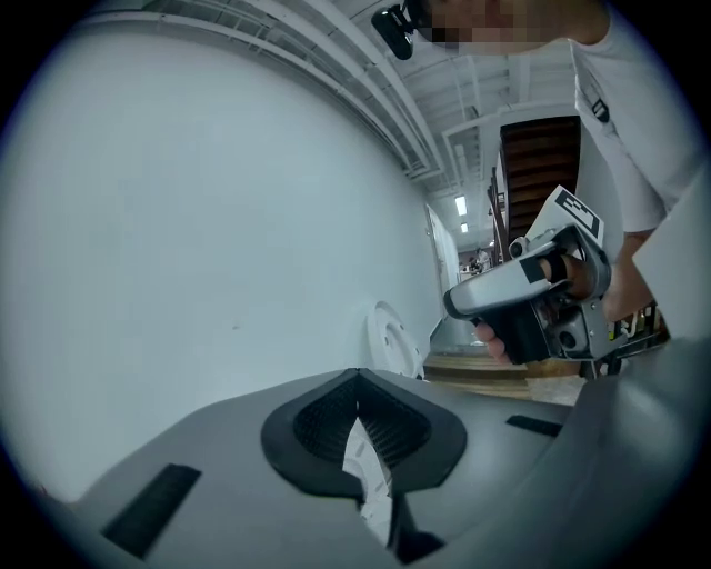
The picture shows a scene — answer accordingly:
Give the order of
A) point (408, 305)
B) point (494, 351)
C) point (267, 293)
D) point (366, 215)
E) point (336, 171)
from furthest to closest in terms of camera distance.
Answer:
1. point (408, 305)
2. point (366, 215)
3. point (336, 171)
4. point (267, 293)
5. point (494, 351)

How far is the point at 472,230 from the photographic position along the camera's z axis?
461.8 centimetres

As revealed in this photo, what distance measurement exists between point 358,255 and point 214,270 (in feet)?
2.295

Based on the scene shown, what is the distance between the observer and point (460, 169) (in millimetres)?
1973

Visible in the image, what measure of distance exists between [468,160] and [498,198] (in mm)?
1084

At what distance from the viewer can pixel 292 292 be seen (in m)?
0.588

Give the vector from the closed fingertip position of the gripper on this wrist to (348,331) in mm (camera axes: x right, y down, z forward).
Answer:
(-42, 170, 684)

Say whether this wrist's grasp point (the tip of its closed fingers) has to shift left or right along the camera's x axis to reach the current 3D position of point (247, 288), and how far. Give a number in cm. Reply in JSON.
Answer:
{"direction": "left", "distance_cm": 34.0}

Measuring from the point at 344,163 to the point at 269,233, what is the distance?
78.1 centimetres

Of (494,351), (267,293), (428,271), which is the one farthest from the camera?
(428,271)

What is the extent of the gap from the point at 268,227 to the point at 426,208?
9.256 ft

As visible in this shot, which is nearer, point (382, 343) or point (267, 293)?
point (267, 293)

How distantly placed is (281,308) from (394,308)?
2.890 ft

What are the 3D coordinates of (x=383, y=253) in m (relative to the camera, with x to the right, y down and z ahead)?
(0.206, -0.231, 1.186)

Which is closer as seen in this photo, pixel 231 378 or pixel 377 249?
pixel 231 378

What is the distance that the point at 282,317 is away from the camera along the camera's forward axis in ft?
1.791

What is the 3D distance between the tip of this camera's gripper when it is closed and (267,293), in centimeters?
50.2

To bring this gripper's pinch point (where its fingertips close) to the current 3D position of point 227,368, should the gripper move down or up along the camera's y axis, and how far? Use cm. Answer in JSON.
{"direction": "down", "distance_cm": 18.2}

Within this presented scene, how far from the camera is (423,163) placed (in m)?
1.795

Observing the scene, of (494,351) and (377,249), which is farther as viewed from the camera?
(377,249)

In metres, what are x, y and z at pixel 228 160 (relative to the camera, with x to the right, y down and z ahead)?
(-0.443, -0.438, 0.418)

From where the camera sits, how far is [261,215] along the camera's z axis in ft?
1.701

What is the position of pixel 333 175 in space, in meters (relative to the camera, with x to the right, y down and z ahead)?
(-0.123, -0.638, 0.856)

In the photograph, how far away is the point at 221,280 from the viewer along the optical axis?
406 millimetres

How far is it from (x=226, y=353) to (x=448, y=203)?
164.86 inches

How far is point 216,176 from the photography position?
15.40 inches

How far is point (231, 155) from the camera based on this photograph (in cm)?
42.5
